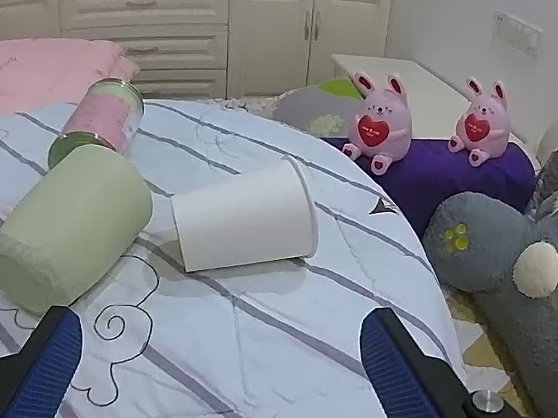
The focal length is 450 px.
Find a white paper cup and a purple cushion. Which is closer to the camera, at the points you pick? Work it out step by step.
White paper cup: at (256, 216), depth ≈ 27.8 cm
Purple cushion: at (429, 175), depth ≈ 73.1 cm
Compare the depths: 27.8 < 73.1
Closer to the camera: white paper cup
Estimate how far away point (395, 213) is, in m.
0.37
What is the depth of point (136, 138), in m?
0.47
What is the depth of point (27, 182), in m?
0.40
